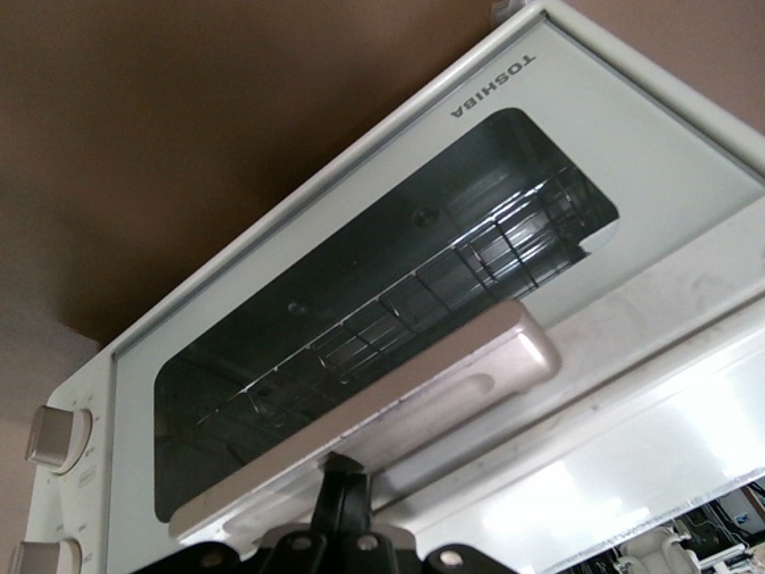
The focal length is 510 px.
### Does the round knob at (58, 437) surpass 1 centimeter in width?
Yes

